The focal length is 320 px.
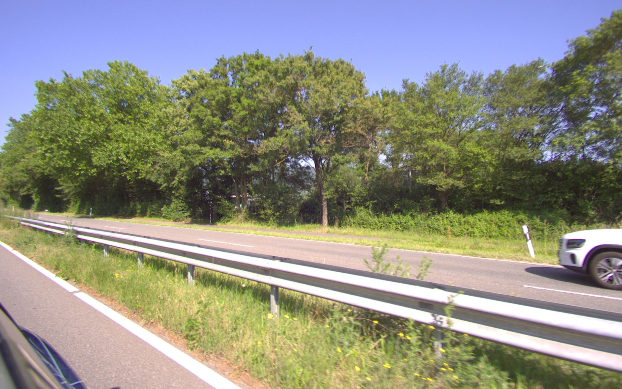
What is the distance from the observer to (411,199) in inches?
1083

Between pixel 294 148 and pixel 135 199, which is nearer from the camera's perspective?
pixel 294 148

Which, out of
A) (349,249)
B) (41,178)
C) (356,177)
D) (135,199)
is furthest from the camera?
(41,178)

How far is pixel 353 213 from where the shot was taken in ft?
92.9

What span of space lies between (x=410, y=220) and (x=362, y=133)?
25.6 feet

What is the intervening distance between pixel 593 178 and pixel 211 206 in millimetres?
30668

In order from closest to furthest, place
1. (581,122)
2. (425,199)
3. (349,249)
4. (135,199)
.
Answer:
(349,249) → (581,122) → (425,199) → (135,199)

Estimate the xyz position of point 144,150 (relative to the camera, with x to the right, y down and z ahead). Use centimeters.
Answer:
(-1695, -441, 3398)

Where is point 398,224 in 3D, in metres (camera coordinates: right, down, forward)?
(6.92, 2.23, 24.11)

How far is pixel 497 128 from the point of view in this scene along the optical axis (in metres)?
20.0

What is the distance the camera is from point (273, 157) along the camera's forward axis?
859 inches

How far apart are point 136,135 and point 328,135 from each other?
22.6 m

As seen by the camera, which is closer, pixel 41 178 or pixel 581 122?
pixel 581 122

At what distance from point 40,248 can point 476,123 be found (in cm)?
2725

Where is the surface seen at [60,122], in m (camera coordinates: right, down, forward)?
(-22.85, -6.40, 30.04)

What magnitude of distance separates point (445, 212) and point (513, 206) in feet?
14.5

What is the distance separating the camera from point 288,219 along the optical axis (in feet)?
75.9

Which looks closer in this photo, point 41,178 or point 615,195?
point 615,195

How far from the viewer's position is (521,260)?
9522 mm

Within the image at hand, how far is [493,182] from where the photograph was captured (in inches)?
1010

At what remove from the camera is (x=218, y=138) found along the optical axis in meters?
27.4

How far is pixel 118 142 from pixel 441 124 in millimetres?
30509

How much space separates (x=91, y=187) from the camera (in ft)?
161
